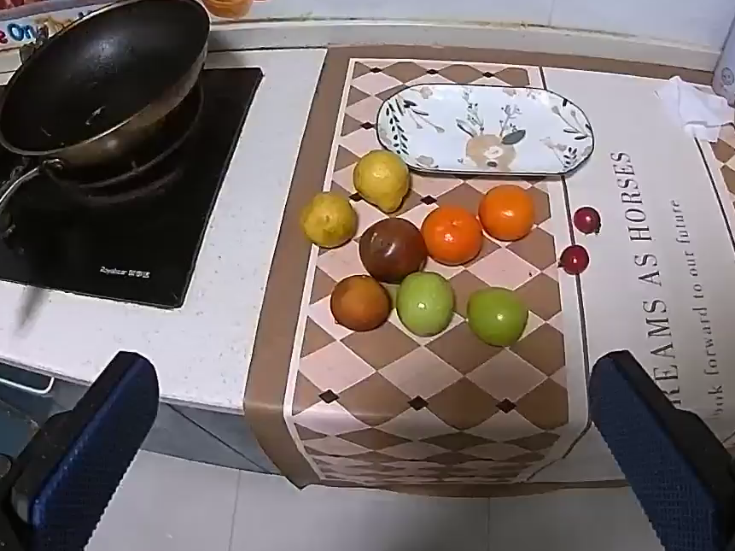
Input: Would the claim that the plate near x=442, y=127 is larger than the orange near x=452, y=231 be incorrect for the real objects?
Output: no
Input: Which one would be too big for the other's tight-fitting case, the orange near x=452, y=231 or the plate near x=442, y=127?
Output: the plate
